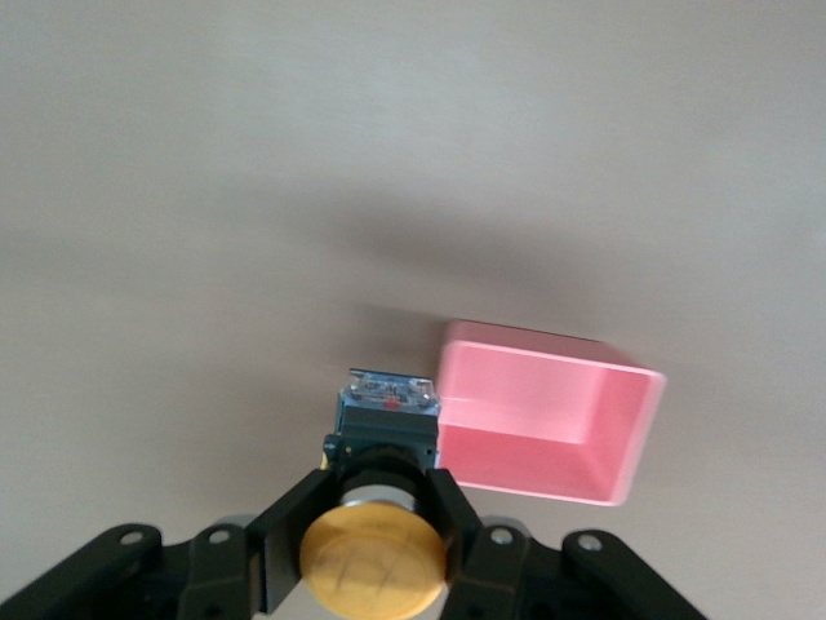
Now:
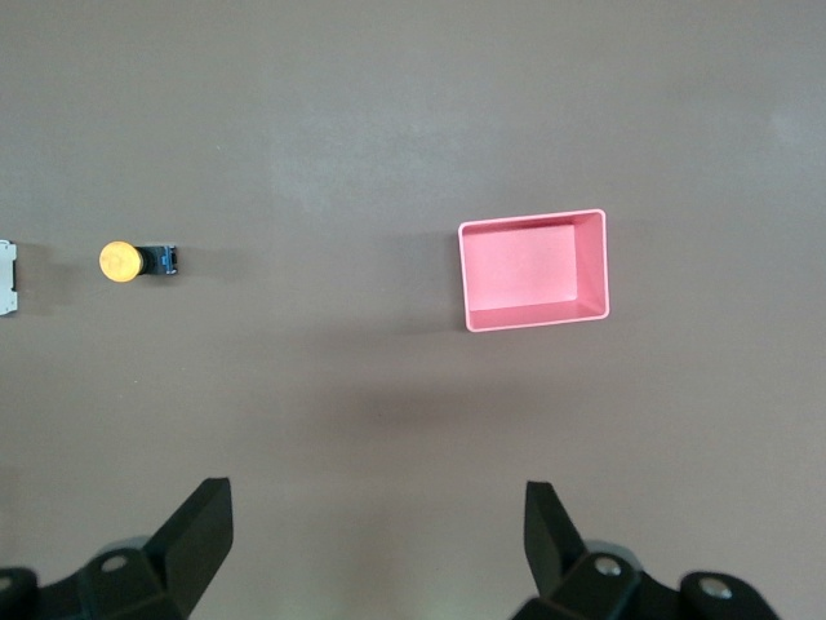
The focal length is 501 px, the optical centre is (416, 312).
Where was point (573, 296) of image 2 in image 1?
[578, 440]
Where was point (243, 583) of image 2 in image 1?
out of view
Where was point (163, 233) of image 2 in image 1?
[37, 214]
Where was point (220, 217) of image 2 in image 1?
[124, 215]
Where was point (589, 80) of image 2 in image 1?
[697, 168]
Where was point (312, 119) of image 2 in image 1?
[287, 111]
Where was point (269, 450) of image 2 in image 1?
[140, 518]
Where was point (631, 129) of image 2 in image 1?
[729, 251]
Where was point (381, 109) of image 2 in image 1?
[391, 124]
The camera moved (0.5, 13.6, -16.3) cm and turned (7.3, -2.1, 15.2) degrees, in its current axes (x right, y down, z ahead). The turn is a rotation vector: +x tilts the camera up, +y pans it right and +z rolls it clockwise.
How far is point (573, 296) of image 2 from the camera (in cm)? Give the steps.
In image 1: (578, 440)
Lens distortion: small
Without the rotation = (578, 440) rotated by (-7.3, 2.1, -15.2) degrees = (643, 459)
Disparity in y = 459 − 296 = 163 px
Pixels from centre = 459 − 312 = 147 px
Depth = (focal length × move down − pixels from centre × move ahead) / disparity = (501 × 13.6 − 147 × (-16.3)) / 163 = (6813.6 − (-2396.1)) / 163 = 9209.7 / 163 = 56.5 cm
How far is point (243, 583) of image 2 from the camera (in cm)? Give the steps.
In image 1: out of view, so can't triangulate
Depth by eye ≈ 61.6 cm
